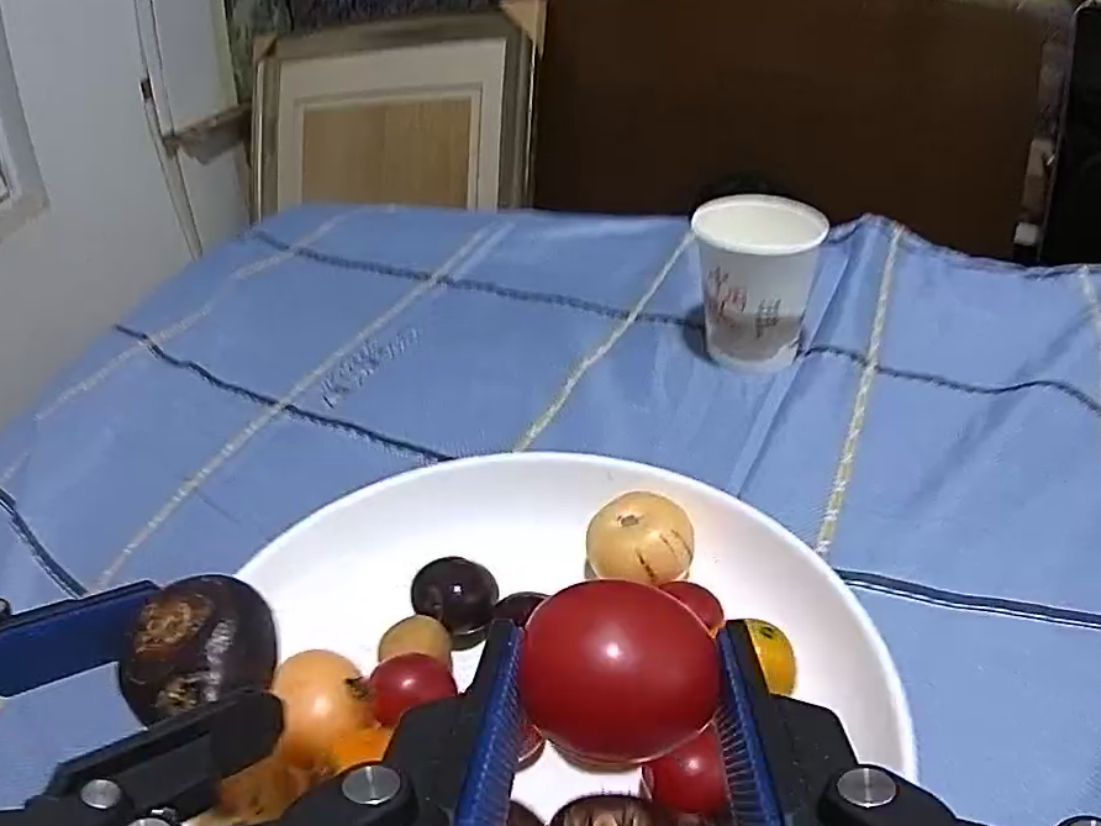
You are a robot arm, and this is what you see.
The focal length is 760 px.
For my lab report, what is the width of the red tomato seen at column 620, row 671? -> The real-world width of the red tomato seen at column 620, row 671 is close to 3 cm.
